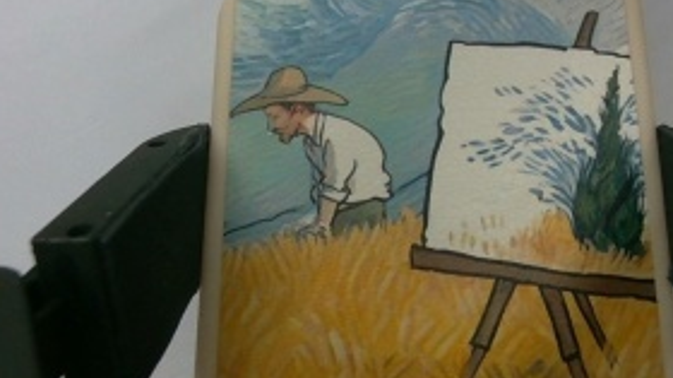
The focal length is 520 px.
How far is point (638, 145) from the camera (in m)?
0.082
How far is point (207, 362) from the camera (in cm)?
7.7
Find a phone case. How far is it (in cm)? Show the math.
Location: (433, 266)
Opposite edges: (215, 115), (652, 115)
Span in pixels = 652 - 215 = 437 px
Physical span: about 7.1 cm
Distance = focal length * physical span / span in pixels = 520 * 7.1 / 437 = 8.4 cm
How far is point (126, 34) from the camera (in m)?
0.235
